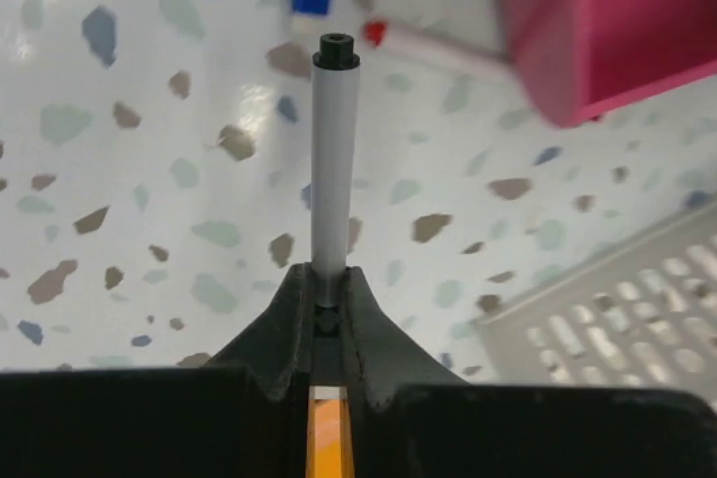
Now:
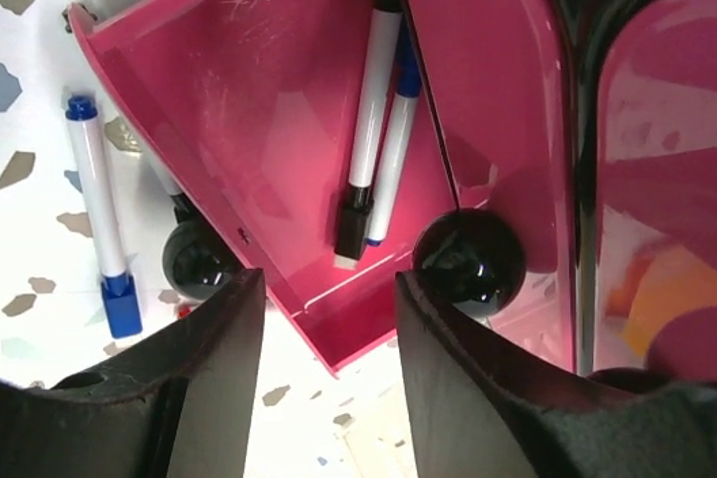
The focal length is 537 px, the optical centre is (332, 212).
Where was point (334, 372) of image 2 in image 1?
[571, 110]
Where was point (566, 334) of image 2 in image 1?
out of view
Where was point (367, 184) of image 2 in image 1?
out of view
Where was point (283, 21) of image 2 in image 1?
out of view
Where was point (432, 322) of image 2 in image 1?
on the gripper
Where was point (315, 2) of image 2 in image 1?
out of view
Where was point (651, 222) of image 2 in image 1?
out of view
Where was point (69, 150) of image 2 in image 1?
out of view
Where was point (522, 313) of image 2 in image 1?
out of view
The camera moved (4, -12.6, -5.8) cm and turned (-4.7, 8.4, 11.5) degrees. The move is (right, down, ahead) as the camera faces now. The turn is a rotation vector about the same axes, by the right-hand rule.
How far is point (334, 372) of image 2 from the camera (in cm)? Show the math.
In image 1: (571, 110)
Lens distortion: small
Without the rotation = (571, 110) rotated by (4.7, -8.4, -11.5) degrees = (458, 33)
Parallax in y = 33 - 372 = -339 px
Pixels from centre = 33 - 212 = -179 px
Depth = (focal length · move down - pixels from centre · move ahead) / parallax = (537 · (-12.6) - (-179) · (-5.8)) / (-339) = (-6766.2 - 1038.2) / (-339) = -7804.4 / (-339) = 23.0 cm
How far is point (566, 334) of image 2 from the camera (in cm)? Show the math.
In image 1: out of view, so can't triangulate
Depth by eye ≈ 13.6 cm
